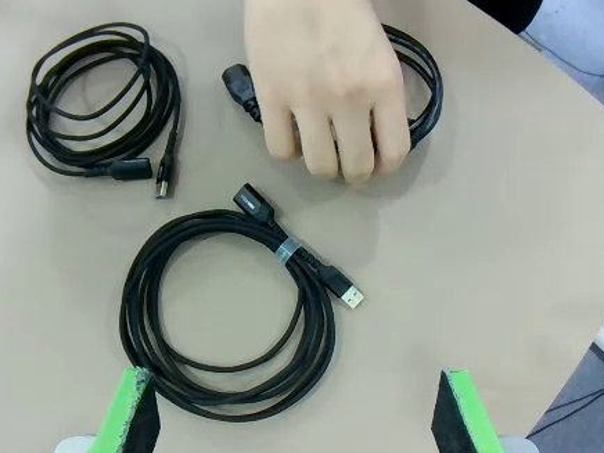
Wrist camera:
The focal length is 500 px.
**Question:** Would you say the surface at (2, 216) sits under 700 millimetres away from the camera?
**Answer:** yes

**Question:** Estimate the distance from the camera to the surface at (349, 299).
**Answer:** 354 millimetres, roughly.

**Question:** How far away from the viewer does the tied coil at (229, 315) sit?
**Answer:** Around 362 millimetres.

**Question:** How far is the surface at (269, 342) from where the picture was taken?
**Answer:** The camera is 355 millimetres from the surface at (269, 342).

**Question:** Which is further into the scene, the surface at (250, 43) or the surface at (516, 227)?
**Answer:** The surface at (516, 227) is deeper.

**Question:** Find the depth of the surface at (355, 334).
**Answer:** Close to 354 millimetres.

